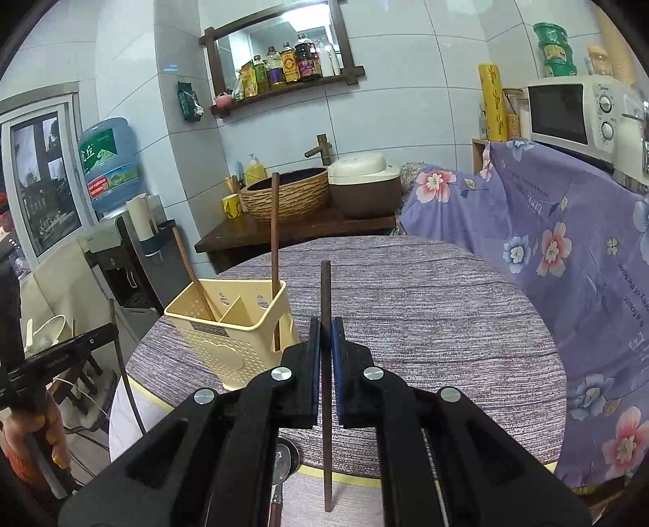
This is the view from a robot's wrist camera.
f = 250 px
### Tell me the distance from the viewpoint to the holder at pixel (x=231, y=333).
21.1 centimetres

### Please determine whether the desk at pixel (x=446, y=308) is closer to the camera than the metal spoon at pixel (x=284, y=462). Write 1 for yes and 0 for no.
0

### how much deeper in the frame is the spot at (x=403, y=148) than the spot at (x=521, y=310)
76.0 centimetres

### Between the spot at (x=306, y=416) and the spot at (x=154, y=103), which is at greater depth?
The spot at (x=154, y=103)

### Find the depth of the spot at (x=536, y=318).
28.4 centimetres

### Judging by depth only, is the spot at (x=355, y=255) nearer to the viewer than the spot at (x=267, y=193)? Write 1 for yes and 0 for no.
1

